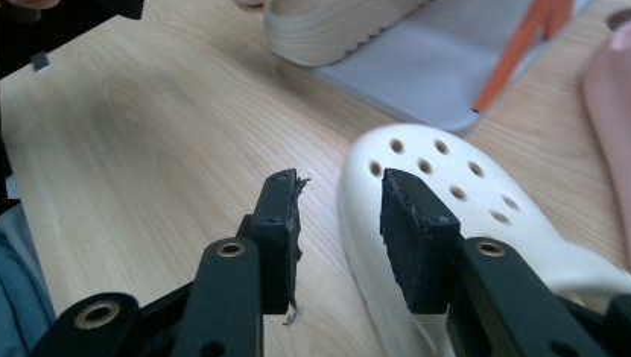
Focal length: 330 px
> How far into the scene is point column 142, row 189, counting from the camera?
Roughly 291 millimetres.
> Quick one: point column 400, row 152 nearer the lens than point column 224, row 183? Write 1 for yes and 0 for no.
1
> Distance of point column 155, row 199 from the lens?
Roughly 281 millimetres.
> What depth does the camera see point column 551, row 14 at?
249 millimetres or so.
> What is the distance between the camera and point column 275, row 161?
The depth is 280 millimetres.
> Say the depth of point column 476, row 102.
Roughly 251 millimetres.
